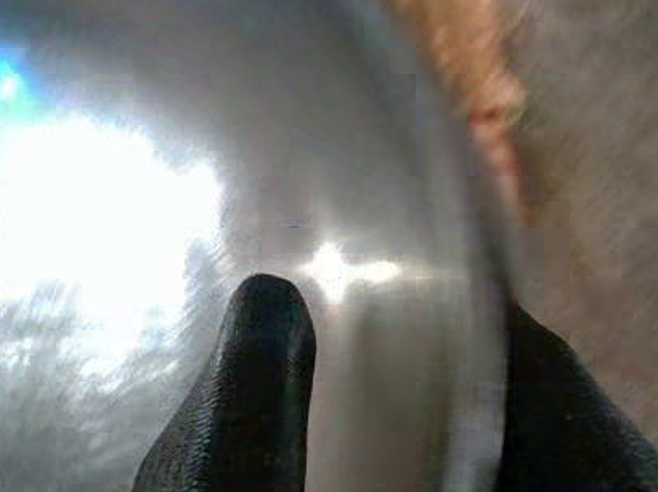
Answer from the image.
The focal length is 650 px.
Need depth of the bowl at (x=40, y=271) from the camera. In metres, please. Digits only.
0.124
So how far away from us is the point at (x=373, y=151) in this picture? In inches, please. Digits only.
4.1
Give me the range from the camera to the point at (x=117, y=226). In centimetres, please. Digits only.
12.5
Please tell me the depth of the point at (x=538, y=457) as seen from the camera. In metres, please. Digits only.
0.066
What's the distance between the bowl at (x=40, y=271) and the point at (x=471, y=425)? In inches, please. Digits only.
3.5
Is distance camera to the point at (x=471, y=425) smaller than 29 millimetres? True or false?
False.
